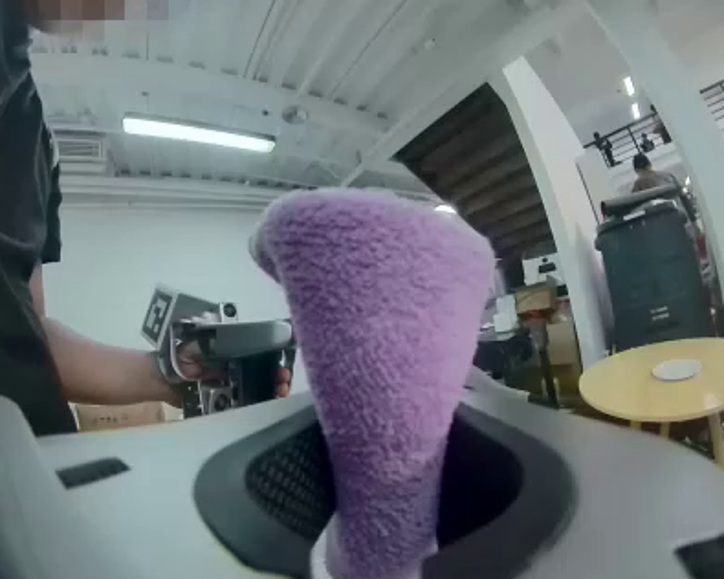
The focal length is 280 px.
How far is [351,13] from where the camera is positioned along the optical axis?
1.177m

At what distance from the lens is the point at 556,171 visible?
1515 mm

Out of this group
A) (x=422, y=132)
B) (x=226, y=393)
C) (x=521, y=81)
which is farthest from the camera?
(x=422, y=132)

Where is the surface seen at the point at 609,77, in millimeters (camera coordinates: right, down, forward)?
(3512, -2888, 2298)

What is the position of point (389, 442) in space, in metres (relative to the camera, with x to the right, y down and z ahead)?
(0.007, 0.043, 0.075)

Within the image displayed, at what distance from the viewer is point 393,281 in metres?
0.067

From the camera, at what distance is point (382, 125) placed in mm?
2285

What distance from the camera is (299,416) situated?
8.6 centimetres

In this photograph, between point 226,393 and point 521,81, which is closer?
point 226,393

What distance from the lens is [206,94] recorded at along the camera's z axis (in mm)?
1510

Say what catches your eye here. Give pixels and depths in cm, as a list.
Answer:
- round table [614, 393]: 58.0 cm
- purple cloth [374, 330]: 6.9 cm

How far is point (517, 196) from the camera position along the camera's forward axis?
8.731 feet

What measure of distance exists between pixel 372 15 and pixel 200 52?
3.797ft

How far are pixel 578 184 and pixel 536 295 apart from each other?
42.71 inches

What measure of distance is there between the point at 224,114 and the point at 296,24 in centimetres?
104.0

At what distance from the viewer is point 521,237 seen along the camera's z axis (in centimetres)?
318.3

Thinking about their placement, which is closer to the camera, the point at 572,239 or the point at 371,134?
the point at 572,239

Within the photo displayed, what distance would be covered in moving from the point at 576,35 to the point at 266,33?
3310 mm
